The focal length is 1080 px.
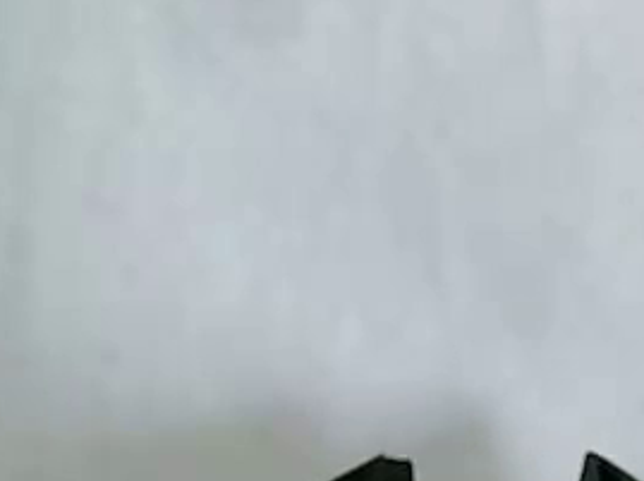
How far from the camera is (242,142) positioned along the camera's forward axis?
0.504ft

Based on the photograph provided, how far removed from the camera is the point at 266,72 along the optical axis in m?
0.155

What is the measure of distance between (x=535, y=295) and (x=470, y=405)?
17 mm

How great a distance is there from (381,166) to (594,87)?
3.1 centimetres

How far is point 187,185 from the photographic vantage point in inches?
6.04

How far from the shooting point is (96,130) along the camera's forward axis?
15.8cm

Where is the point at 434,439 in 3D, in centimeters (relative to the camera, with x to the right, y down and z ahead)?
(1.5, 2.6, 13.9)

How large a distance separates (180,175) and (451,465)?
5.4 cm

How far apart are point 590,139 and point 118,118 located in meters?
0.065

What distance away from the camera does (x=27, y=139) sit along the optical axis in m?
0.159

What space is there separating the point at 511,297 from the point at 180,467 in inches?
1.94

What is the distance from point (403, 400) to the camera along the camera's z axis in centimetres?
14.1

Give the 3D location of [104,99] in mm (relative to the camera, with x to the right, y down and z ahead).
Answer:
(-30, -19, 159)

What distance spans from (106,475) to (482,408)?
0.166ft

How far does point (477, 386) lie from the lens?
0.459 ft

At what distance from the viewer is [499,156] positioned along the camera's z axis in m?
0.146

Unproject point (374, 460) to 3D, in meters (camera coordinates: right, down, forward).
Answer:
(0.006, 0.026, 0.126)

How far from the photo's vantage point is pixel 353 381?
0.143 meters
